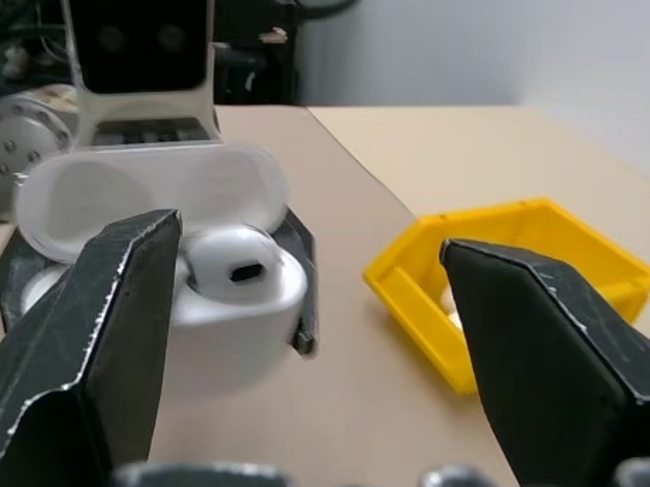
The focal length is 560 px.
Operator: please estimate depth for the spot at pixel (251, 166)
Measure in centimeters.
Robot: Close to 15.7 centimeters.
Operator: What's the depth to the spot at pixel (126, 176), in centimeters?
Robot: The camera is 14.5 centimeters from the spot at pixel (126, 176).
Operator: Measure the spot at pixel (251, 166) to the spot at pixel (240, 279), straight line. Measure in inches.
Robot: They're about 1.4 inches apart.
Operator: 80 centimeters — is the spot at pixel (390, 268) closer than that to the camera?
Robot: Yes.
